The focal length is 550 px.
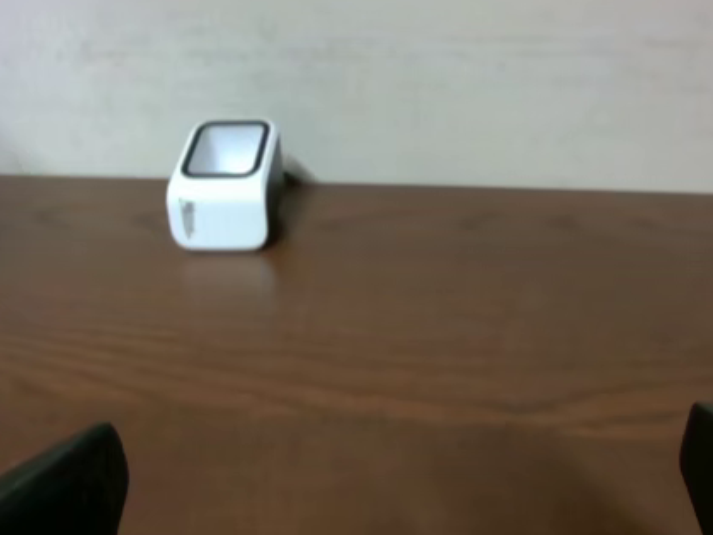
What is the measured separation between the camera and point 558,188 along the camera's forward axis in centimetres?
58.2

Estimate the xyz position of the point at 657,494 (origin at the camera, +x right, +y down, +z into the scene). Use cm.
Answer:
(15.1, 11.4, 26.7)

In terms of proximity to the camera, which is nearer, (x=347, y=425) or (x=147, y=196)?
(x=347, y=425)

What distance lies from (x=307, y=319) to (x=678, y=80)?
418 millimetres

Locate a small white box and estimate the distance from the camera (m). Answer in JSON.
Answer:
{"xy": [228, 186], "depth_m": 0.474}

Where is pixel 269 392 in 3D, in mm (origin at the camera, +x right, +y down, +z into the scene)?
(-53, 78, 348)

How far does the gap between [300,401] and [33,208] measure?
436 mm

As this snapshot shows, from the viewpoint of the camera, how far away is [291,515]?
0.28 m

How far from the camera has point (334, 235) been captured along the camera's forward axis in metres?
0.52

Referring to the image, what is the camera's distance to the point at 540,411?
0.32 m

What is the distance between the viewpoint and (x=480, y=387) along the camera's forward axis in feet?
1.11

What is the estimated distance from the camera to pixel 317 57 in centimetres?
56.1

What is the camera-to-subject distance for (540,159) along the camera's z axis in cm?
57.0

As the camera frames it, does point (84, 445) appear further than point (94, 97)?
No

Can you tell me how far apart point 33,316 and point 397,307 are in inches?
10.97

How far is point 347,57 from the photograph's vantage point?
0.56 metres

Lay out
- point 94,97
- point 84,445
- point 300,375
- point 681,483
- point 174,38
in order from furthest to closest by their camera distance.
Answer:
point 94,97, point 174,38, point 300,375, point 681,483, point 84,445

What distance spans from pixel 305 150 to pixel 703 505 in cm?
56.6

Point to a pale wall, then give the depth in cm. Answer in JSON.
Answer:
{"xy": [535, 60], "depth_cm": 52.2}
